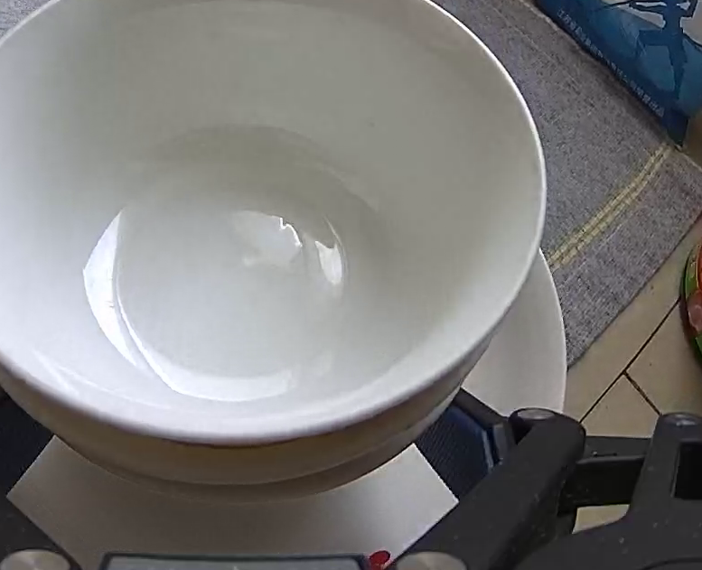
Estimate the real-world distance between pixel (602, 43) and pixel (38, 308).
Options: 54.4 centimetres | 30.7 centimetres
30.7 centimetres
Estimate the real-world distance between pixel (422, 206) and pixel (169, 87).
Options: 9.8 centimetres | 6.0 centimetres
6.0 centimetres
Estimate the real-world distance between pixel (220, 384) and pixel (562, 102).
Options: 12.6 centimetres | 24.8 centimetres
24.8 centimetres
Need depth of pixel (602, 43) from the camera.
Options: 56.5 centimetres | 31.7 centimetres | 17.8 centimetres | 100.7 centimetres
31.7 centimetres
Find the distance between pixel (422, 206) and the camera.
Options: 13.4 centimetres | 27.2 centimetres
13.4 centimetres
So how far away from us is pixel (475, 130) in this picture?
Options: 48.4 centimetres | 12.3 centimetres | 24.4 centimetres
12.3 centimetres
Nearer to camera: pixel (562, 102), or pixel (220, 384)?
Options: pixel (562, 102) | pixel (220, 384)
pixel (220, 384)
